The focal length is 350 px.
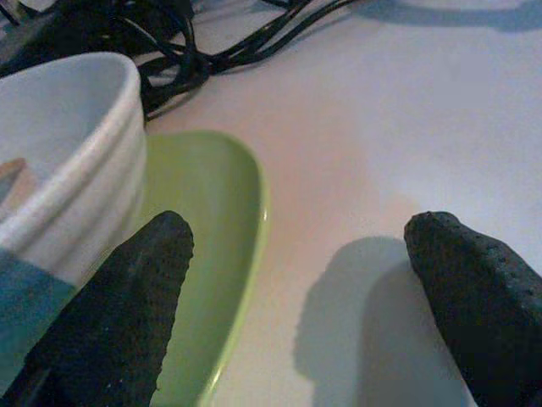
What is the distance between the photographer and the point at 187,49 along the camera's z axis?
0.801 ft

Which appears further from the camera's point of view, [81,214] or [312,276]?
[312,276]

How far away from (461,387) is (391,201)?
2.49 inches

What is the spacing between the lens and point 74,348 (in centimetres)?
5.4

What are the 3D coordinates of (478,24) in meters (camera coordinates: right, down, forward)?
(0.121, -0.104, 0.199)

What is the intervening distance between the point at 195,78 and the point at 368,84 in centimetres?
12.1

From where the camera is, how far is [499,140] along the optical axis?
0.133m

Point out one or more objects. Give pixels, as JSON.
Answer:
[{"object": "bowl", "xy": [76, 144]}]

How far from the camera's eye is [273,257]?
12.2 cm

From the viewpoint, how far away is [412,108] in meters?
0.162

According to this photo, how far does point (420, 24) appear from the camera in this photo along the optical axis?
219 millimetres

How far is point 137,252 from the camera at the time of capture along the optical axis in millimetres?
73

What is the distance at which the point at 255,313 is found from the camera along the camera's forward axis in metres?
0.108

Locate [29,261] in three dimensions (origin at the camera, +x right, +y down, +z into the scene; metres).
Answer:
(-0.052, 0.013, 0.073)

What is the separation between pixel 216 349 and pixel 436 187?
0.310ft

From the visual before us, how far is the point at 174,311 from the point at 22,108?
120 millimetres

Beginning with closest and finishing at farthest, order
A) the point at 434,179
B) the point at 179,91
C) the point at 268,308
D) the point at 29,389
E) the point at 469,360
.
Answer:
the point at 29,389 < the point at 469,360 < the point at 268,308 < the point at 434,179 < the point at 179,91

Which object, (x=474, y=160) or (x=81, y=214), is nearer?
(x=81, y=214)
